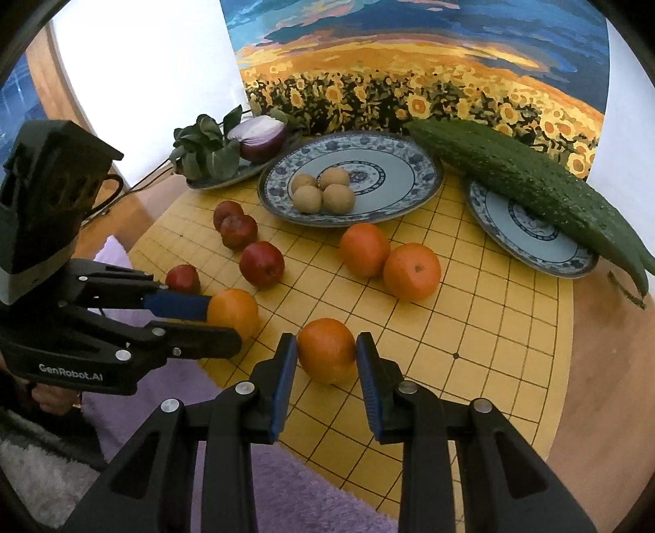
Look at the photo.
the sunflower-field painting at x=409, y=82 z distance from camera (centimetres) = 20.6
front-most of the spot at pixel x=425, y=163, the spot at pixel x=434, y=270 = spot at pixel x=434, y=270
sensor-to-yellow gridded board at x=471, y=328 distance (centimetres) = 13.3
